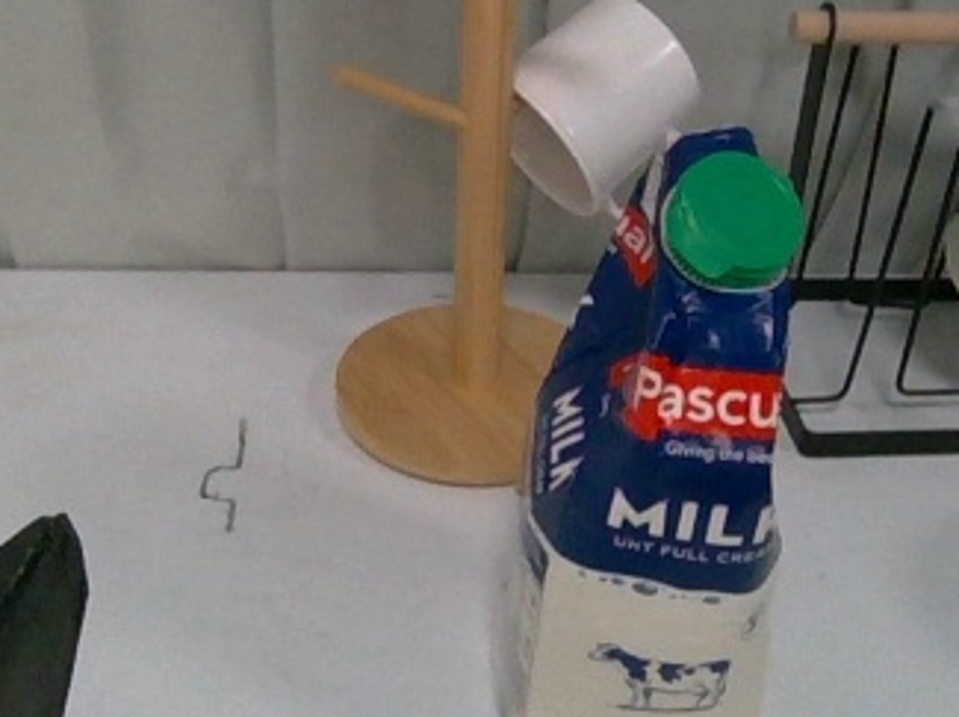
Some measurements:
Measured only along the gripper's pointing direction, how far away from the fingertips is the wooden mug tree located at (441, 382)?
14.1 in or so.
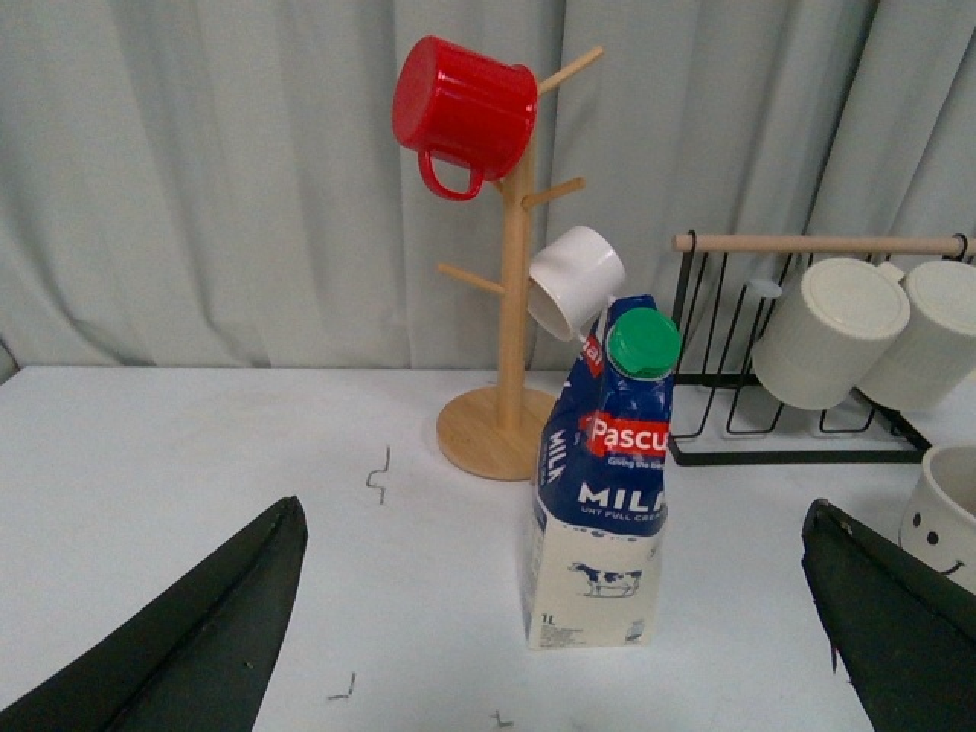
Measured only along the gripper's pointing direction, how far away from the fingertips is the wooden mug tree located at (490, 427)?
14.0 in or so.
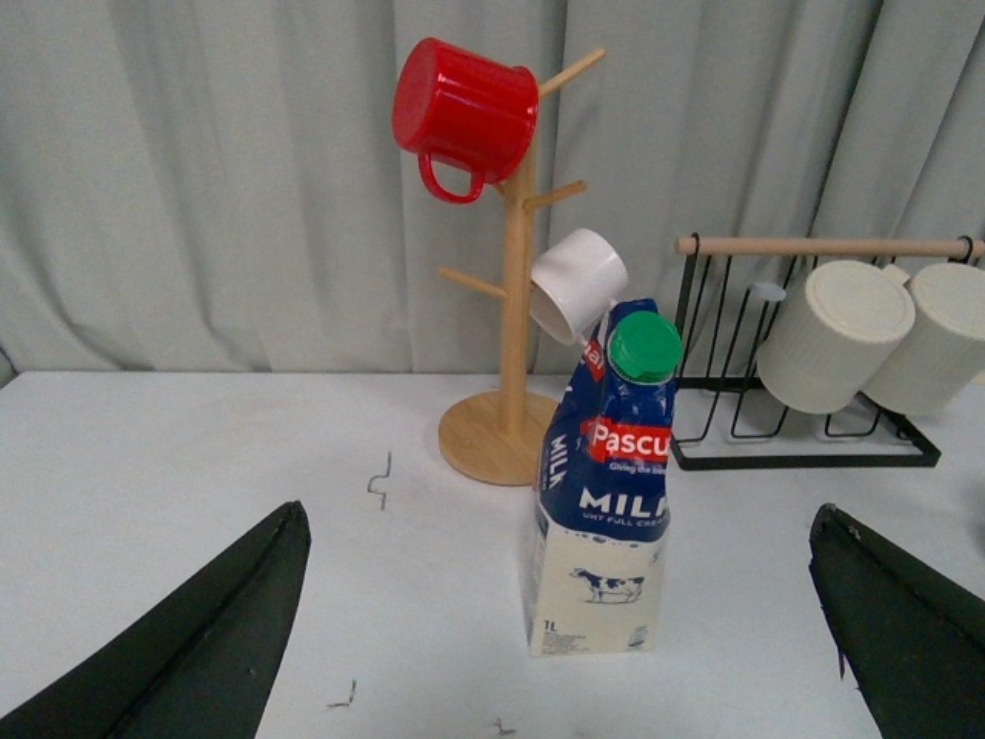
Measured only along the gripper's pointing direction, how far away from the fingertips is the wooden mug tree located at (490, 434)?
13.8 in or so.
